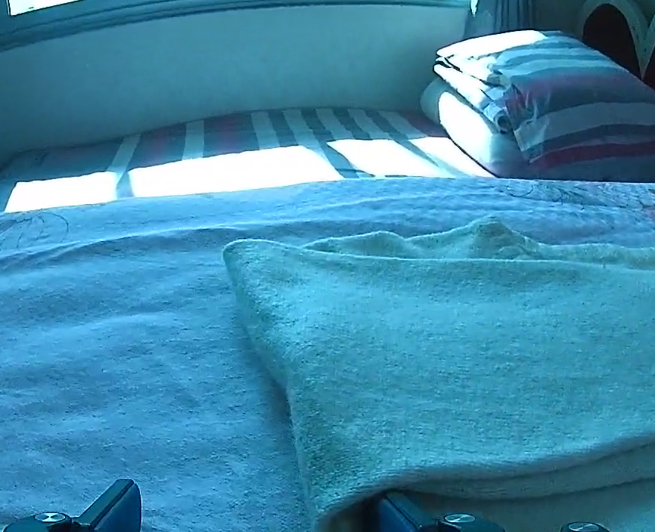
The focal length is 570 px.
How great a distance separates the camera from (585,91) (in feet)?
3.825

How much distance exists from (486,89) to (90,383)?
132.1 centimetres

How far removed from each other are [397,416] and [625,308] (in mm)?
125

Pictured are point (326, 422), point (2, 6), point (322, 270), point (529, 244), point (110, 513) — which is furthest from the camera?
point (2, 6)

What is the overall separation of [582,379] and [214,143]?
1.439m

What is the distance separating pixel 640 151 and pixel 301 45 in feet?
3.449

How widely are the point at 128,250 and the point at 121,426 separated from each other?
13.6 centimetres

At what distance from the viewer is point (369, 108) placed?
183.2 cm

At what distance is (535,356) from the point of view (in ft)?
0.601

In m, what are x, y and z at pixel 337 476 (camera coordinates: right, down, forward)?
(0.003, 0.053, 0.138)

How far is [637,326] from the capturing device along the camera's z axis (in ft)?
0.676

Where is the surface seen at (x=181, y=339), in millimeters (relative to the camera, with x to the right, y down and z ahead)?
(-59, 29, 222)

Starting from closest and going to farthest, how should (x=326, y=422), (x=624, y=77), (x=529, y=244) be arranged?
(x=326, y=422) < (x=529, y=244) < (x=624, y=77)

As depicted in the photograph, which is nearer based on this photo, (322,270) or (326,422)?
(326,422)

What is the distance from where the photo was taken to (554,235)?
0.313m

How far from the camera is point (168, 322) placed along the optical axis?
23.2cm

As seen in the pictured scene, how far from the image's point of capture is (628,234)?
1.068 ft

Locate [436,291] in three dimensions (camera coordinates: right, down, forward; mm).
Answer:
(40, 9, 208)

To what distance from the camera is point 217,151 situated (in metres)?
1.456

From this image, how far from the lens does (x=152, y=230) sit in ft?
1.011

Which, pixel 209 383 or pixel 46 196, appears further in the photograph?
pixel 46 196

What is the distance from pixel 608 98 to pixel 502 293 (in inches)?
46.81

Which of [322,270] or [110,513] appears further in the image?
[322,270]
